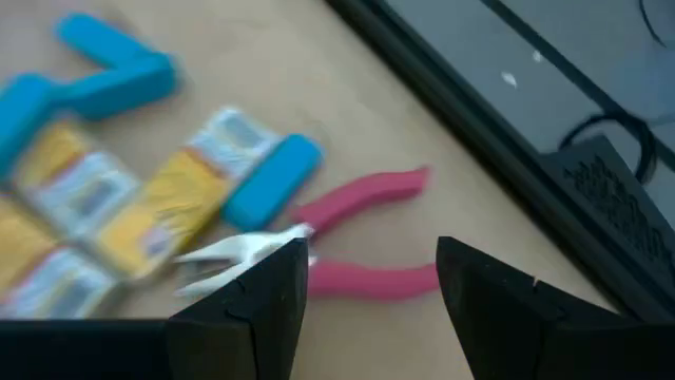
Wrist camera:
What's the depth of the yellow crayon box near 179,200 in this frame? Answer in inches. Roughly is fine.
about 6 in
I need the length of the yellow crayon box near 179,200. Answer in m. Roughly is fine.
about 0.10 m
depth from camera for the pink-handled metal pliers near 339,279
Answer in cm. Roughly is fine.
about 15 cm
